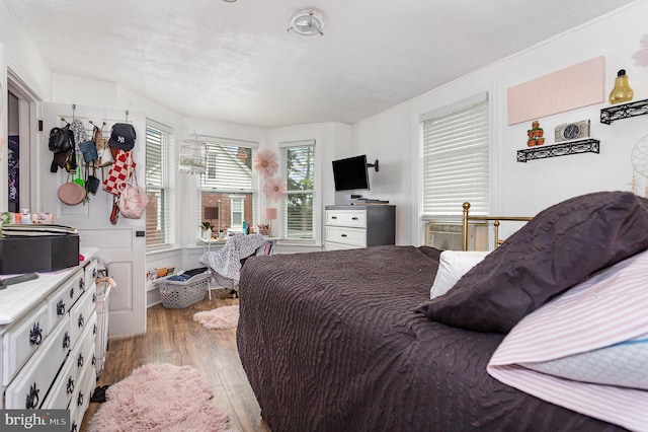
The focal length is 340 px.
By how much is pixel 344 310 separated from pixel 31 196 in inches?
117

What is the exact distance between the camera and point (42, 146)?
2775 mm

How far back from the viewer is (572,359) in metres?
0.57

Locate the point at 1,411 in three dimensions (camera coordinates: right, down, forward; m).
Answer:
(-0.86, 0.52, 0.90)

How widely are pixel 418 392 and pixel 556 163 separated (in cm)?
260

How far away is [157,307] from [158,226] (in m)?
1.03

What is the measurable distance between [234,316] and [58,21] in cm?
287

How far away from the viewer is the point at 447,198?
365 centimetres

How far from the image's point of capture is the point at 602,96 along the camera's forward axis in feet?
7.73

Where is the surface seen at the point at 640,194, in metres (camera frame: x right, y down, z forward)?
(2.05, -0.14, 2.18)

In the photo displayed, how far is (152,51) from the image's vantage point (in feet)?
9.17

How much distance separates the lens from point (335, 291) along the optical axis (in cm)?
125

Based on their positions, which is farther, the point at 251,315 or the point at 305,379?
the point at 251,315

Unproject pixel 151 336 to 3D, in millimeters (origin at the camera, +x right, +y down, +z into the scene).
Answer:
(-1569, 1090, 3055)

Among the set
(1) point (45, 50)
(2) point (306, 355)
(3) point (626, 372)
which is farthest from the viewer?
(1) point (45, 50)

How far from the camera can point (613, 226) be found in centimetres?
67

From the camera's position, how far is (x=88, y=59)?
294 cm

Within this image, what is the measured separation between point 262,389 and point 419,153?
10.2ft

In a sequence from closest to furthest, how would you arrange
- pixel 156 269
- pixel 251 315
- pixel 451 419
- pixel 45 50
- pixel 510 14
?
pixel 451 419 < pixel 251 315 < pixel 510 14 < pixel 45 50 < pixel 156 269

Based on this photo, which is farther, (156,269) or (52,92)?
(156,269)

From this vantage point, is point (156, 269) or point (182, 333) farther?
point (156, 269)

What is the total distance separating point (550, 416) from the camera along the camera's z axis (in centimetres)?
57

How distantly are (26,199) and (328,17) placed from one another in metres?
2.75
